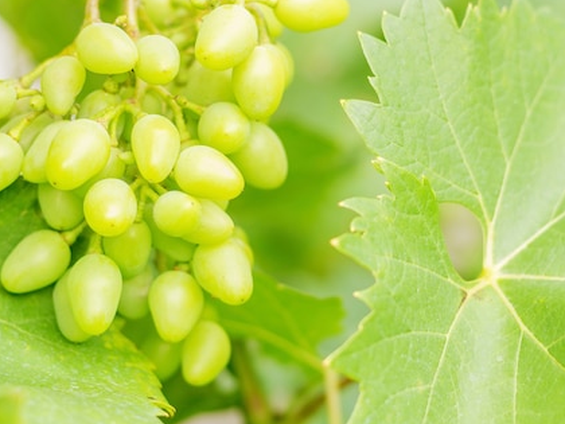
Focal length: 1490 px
In camera coordinates, the green grape leaf @ <284, 321> has a depth of 44.1 cm.
The camera is separated from the green grape @ <94, 292> by 35.6 cm.
The camera's distance to the bunch of green grapes @ <147, 160> comes out to 36.1 cm.
The range from the camera to the surface at <131, 116> is 37.9 cm.
